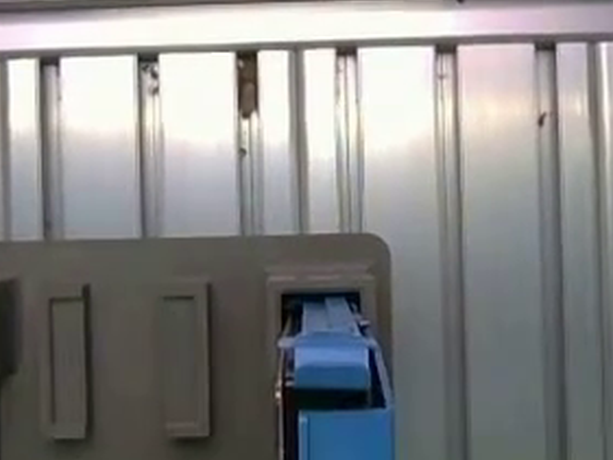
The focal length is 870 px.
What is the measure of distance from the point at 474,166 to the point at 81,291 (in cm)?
16.1

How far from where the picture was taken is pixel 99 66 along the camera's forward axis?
13.57 inches

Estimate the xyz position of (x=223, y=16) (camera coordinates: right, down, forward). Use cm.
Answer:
(-3.3, -8.6, 34.5)

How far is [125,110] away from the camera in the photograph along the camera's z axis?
1.132ft

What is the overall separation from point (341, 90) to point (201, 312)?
0.104 metres

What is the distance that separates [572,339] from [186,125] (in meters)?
0.176

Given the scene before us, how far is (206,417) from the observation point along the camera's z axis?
32.8cm

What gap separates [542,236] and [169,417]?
16.2cm

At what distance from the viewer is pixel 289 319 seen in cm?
29.5

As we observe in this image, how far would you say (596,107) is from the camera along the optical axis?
0.347 m

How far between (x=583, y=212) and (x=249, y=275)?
0.444 feet

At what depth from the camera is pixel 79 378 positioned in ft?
1.084

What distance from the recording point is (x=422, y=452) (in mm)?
347

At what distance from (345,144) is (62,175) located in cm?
11.4

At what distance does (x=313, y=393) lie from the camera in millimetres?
188

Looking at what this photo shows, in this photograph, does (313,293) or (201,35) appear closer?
(313,293)

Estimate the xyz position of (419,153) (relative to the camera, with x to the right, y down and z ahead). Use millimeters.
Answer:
(45, -31, 345)

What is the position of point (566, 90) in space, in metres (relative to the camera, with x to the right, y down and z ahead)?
(0.104, -0.056, 0.346)

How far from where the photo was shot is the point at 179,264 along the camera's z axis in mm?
336

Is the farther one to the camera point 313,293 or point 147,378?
point 147,378

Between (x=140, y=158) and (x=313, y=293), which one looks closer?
(x=313, y=293)
